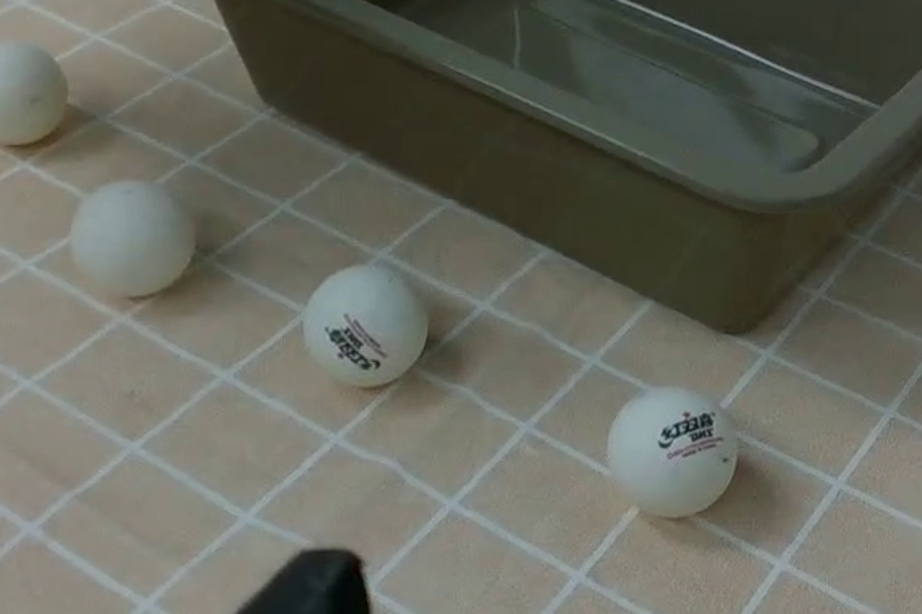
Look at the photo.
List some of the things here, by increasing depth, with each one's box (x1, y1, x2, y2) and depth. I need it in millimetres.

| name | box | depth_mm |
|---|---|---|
| white ball | [608, 388, 739, 518] | 424 |
| white ball | [303, 265, 429, 388] | 459 |
| white ball | [70, 182, 196, 298] | 490 |

